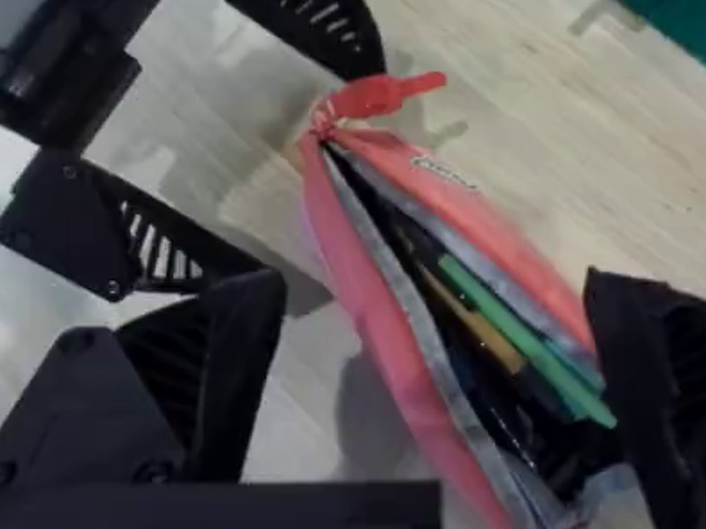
<question>Need the closer of the green pen located at 528,338 and pixel 322,293 to the camera.</question>
<answer>The green pen located at 528,338.</answer>
<question>Distance of pixel 172,202 from the lens?</question>
<answer>40.3 cm.</answer>
<question>Now find how far the green pen located at 528,338 is from pixel 172,202.</question>
<answer>22.9 cm.</answer>
<question>how far away is pixel 633,34 from the camera in this shot</question>
<answer>35.6 cm.</answer>
<question>Give the 3D distance separating pixel 633,34 and pixel 6,134.</question>
<answer>38.8 cm.</answer>
<question>how far away is pixel 517,494 from the camera in this shot</question>
<answer>26.1 cm.</answer>
<question>I want to know how far pixel 535,374 is from the camera.</question>
<answer>30.4 cm.</answer>
